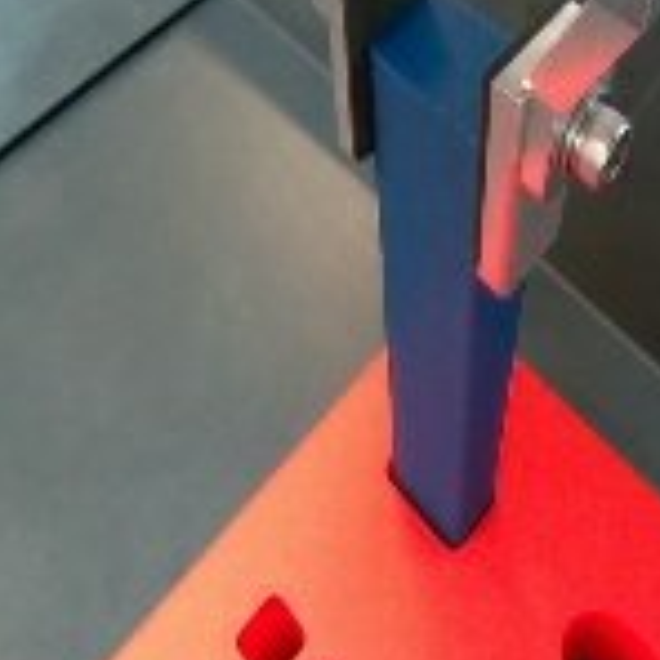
[request] How far from the camera would you say the spot at pixel (604, 617) is? Measure in meters.
[reply] Around 0.220 metres.
[request] In terms of distance to the camera, which is greater: the spot at pixel (631, 269) or the spot at pixel (256, 171)?
[reply] The spot at pixel (256, 171).
[request] The spot at pixel (358, 176) and the spot at pixel (86, 399): distance? Measure in meters.
[reply] Around 0.162 metres.
[request] Which of the spot at pixel (220, 2) and the spot at pixel (113, 416) is the camera farther from?
[reply] The spot at pixel (220, 2).
[request] How far apart are the spot at pixel (256, 171) and the spot at pixel (113, 416) in real space, point to point? Measure in meters.
[reply] Around 0.126 metres.
[request] How far does the camera sit from the spot at pixel (358, 176)? Measure in meters.
[reply] Around 0.381 metres.
[request] Judging from the image, how far is the spot at pixel (604, 617) from the spot at pixel (631, 269)? Measure in meters.
[reply] Around 0.130 metres.
[request] distance from camera to the spot at pixel (86, 399)? Measure in meters.
[reply] Around 0.346 metres.
